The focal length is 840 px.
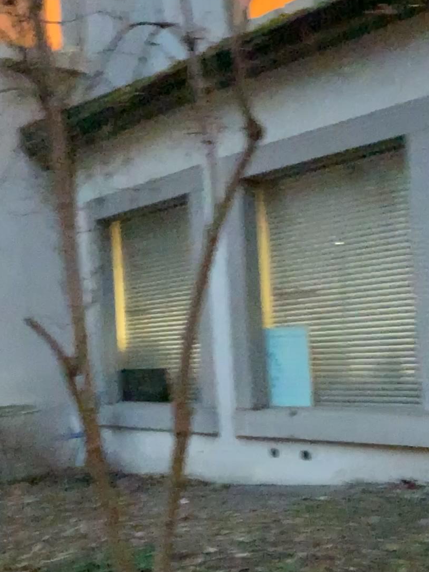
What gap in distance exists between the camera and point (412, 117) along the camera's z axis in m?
4.93

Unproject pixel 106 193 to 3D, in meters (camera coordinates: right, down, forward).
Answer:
(-0.47, -0.40, 3.68)

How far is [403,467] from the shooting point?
498 centimetres

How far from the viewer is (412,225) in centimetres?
503

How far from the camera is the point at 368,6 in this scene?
3.53 meters

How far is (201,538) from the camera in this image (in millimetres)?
4185

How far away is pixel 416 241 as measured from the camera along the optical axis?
500 cm

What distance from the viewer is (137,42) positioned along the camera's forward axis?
3215 millimetres

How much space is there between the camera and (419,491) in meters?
4.88

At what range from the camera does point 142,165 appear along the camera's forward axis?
3681 millimetres
